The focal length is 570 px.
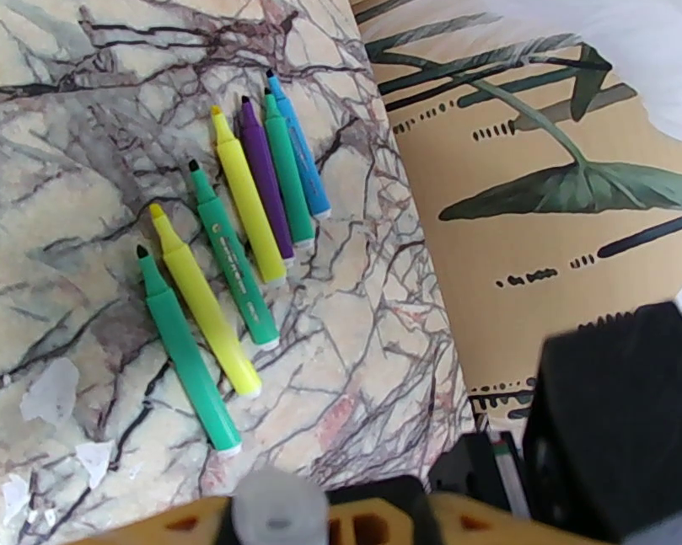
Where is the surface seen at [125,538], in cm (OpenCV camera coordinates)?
(-3.1, 3.9, 7.1)

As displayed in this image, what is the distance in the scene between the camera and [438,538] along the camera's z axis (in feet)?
0.248

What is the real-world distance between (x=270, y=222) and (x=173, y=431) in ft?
0.514

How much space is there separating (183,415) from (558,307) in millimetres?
548

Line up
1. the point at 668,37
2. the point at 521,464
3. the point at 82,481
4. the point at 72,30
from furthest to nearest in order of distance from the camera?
the point at 668,37
the point at 72,30
the point at 82,481
the point at 521,464

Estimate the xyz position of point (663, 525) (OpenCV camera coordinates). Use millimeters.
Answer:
(49, 39, 68)

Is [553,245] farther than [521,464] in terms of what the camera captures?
Yes

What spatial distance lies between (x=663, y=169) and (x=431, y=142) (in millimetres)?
301

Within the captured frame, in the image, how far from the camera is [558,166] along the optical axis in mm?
642

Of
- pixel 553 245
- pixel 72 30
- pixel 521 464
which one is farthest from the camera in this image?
pixel 553 245

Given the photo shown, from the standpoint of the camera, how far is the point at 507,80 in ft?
2.085

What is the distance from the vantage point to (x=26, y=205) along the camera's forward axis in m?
0.219

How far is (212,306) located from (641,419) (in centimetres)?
24.9

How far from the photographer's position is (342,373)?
0.437 meters

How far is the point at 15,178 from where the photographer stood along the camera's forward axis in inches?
8.49

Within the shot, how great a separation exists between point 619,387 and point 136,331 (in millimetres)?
234

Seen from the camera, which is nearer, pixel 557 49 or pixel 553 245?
pixel 557 49

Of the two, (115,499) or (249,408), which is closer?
(115,499)

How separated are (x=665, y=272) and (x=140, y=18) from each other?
0.641 meters

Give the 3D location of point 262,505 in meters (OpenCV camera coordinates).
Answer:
(-0.012, 0.036, 0.081)

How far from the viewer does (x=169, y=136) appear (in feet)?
1.024

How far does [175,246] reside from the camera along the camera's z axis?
0.939ft

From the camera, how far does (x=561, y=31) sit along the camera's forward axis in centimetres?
59.1
